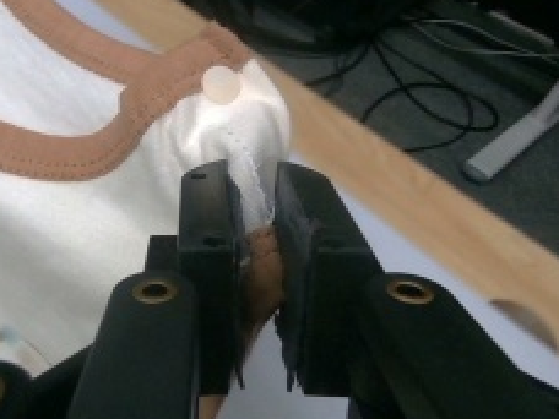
(1) How far from the camera would you say the cloth at 248,138 is?
A: 20.0cm
B: 5.4cm
C: 10.4cm
Solution: C
(2) 23cm: is the spot at pixel 96,177 farther than that from the camera?
A: Yes
B: No
Solution: B
(3) Which is closest to the camera between the spot at pixel 280,138 and the spot at pixel 342,62?
A: the spot at pixel 280,138
B: the spot at pixel 342,62
Solution: A
(4) The white snap at 221,82 is less than 20cm from camera, true?
A: Yes
B: No
Solution: A
(5) How far away does the spot at pixel 177,319 sit from the point where this was shot?
A: 6.4cm
B: 10.5cm
Solution: A
